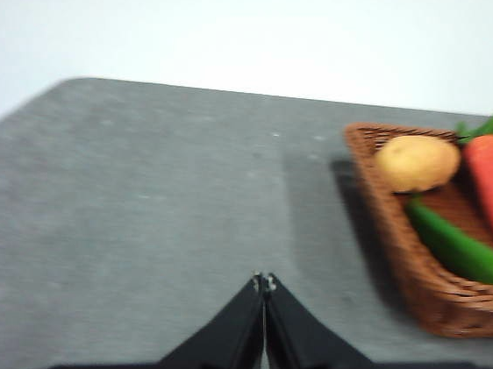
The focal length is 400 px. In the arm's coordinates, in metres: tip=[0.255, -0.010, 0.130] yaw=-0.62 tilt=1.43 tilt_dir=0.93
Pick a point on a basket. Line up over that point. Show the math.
Basket: at (452, 306)
Where the gripper would land: below the image
Error right in the image ≈ 0.122 m
Error up in the image ≈ 0.079 m
Image right, in the arm's axes = (cos(yaw), sin(yaw)) = (cos(-0.62), sin(-0.62)) = (0.814, -0.581)
Image up, in the arm's axes = (-sin(yaw), cos(yaw)) = (0.581, 0.814)
Move = error right × image right + error up × image up = 0.122 × (0.814, -0.581) + 0.079 × (0.581, 0.814) = (0.145, -0.007) m
New position = tip + move = (0.255, -0.010) + (0.145, -0.007) = (0.400, -0.017) m
Distance to move = √(0.145² + (-0.007)²) = 0.145 m
Lined up already (within 0.02 m)? 0.145 ≥ 0.02, so no
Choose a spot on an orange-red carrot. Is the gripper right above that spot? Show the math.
Orange-red carrot: at (484, 153)
Where the gripper would land: below the image
Error right in the image ≈ 0.235 m
Error up in the image ≈ 0.289 m
Image right, in the arm's axes = (cos(yaw), sin(yaw)) = (cos(-0.62), sin(-0.62)) = (0.814, -0.581)
Image up, in the arm's axes = (-sin(yaw), cos(yaw)) = (0.581, 0.814)
Move = error right × image right + error up × image up = 0.235 × (0.814, -0.581) + 0.289 × (0.581, 0.814) = (0.359, 0.099) m
New position = tip + move = (0.255, -0.010) + (0.359, 0.099) = (0.614, 0.089) m
Distance to move = √(0.359² + 0.099²) = 0.372 m
Lined up (within 0.02 m)? 0.372 ≥ 0.02, so no
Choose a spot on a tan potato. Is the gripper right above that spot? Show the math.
Tan potato: at (412, 162)
Where the gripper would land: below the image
Error right in the image ≈ 0.156 m
Error up in the image ≈ 0.270 m
Image right, in the arm's axes = (cos(yaw), sin(yaw)) = (cos(-0.62), sin(-0.62)) = (0.814, -0.581)
Image up, in the arm's axes = (-sin(yaw), cos(yaw)) = (0.581, 0.814)
Move = error right × image right + error up × image up = 0.156 × (0.814, -0.581) + 0.270 × (0.581, 0.814) = (0.284, 0.129) m
New position = tip + move = (0.255, -0.010) + (0.284, 0.129) = (0.539, 0.119) m
Distance to move = √(0.284² + 0.129²) = 0.312 m
Lined up (within 0.02 m)? 0.312 ≥ 0.02, so no
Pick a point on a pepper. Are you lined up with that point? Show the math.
Pepper: at (473, 260)
Where the gripper would land: below the image
Error right in the image ≈ 0.168 m
Error up in the image ≈ 0.141 m
Image right, in the arm's axes = (cos(yaw), sin(yaw)) = (cos(-0.62), sin(-0.62)) = (0.814, -0.581)
Image up, in the arm's axes = (-sin(yaw), cos(yaw)) = (0.581, 0.814)
Move = error right × image right + error up × image up = 0.168 × (0.814, -0.581) + 0.141 × (0.581, 0.814) = (0.219, 0.017) m
New position = tip + move = (0.255, -0.010) + (0.219, 0.017) = (0.474, 0.007) m
Distance to move = √(0.219² + 0.017²) = 0.220 m
Lined up (within 0.02 m)? 0.220 ≥ 0.02, so no
